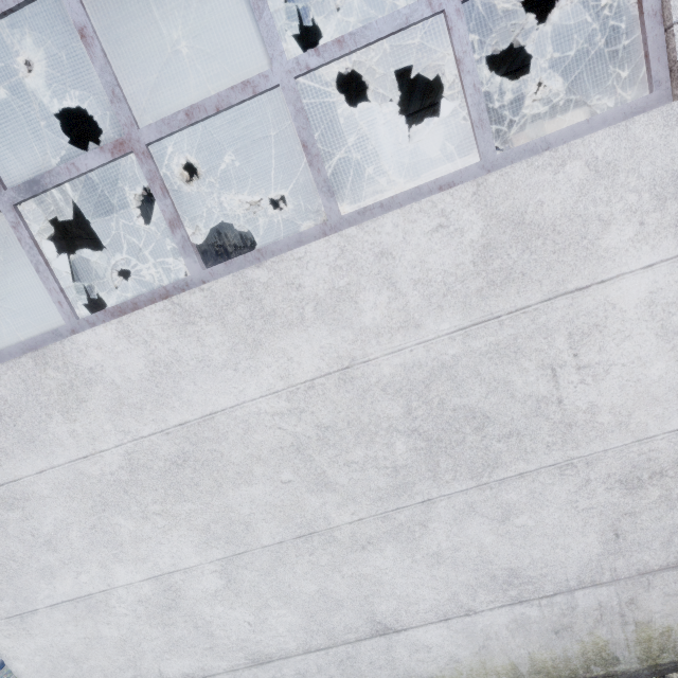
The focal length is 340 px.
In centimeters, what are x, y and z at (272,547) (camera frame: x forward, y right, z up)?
(304, -59, -187)

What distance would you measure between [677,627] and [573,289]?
3.40m

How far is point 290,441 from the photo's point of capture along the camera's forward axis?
2.77 metres

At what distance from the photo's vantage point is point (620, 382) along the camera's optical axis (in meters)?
2.55

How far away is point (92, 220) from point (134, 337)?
5.75 m

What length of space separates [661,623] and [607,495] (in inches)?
60.7

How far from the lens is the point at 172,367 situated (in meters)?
2.65

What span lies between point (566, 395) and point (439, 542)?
165 centimetres

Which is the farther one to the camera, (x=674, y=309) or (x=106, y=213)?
(x=106, y=213)

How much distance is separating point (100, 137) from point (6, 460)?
6.45 m

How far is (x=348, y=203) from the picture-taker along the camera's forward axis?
17484mm

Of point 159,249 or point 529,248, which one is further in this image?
point 159,249

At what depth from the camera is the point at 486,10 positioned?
7.75 meters

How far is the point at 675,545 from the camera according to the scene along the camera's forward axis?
2893 millimetres

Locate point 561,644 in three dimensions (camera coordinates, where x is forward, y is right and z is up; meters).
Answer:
(3.21, 2.11, -2.89)

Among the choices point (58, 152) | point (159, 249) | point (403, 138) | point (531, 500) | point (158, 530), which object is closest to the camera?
point (531, 500)

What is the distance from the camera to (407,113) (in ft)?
39.4

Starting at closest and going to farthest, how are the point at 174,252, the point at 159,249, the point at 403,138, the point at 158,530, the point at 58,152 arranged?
the point at 158,530
the point at 58,152
the point at 159,249
the point at 174,252
the point at 403,138

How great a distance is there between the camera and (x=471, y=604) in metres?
3.13

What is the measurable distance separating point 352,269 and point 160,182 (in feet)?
4.83

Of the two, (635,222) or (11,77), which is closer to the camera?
(635,222)

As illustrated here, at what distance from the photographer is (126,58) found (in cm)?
474

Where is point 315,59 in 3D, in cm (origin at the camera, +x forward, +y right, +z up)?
(216, -15, 178)
